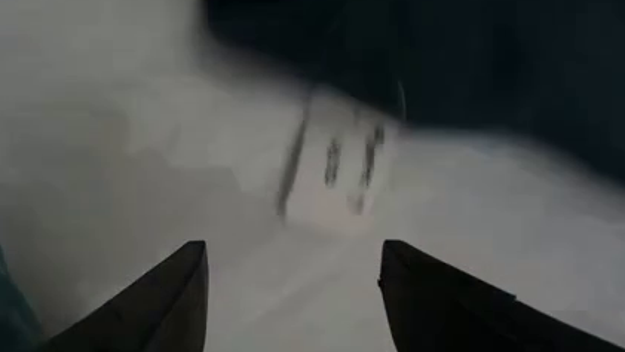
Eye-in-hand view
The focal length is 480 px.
- real distance the spot at column 324, row 134 to the spot at column 296, row 192: 0.025 meters
- small white tag pixel: column 340, row 161
- Euclidean distance the spot at column 573, row 293 to the spot at column 192, row 89: 0.218 meters
